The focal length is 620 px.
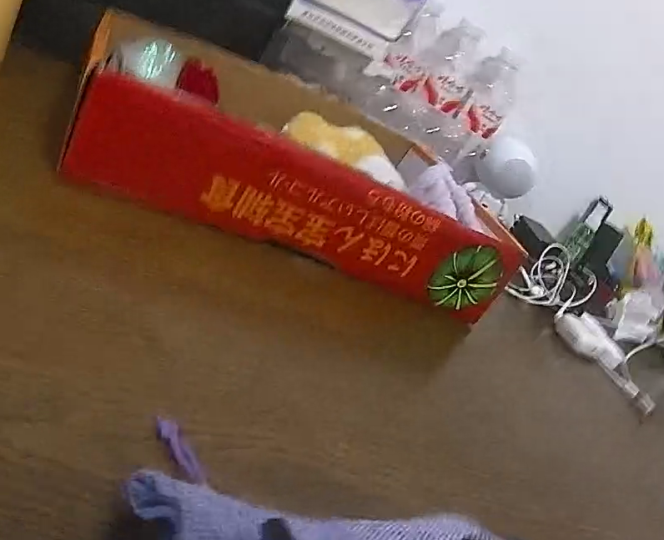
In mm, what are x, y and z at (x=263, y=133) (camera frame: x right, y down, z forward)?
(-37, -79, 352)

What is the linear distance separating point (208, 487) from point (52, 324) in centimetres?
9.1

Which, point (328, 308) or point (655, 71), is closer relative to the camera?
point (328, 308)

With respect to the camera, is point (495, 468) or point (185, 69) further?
point (185, 69)

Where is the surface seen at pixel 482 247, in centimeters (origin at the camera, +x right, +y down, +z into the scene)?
(10.7, -1.8, 43.7)

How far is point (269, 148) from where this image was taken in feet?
1.166

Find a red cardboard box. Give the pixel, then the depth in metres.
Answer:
(274, 199), 0.376 metres

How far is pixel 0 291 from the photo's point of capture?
0.743 ft

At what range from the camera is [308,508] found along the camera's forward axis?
219 millimetres

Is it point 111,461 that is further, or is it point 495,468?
point 495,468

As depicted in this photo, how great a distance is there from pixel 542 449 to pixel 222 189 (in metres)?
0.257

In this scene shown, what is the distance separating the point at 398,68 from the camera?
0.700 meters

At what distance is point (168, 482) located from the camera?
0.547 feet

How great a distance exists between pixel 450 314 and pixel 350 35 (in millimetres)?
276

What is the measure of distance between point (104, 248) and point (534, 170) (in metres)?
0.636

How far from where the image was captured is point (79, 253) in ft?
0.917

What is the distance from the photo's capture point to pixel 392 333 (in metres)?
0.388

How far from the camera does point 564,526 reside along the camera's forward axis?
0.314 m
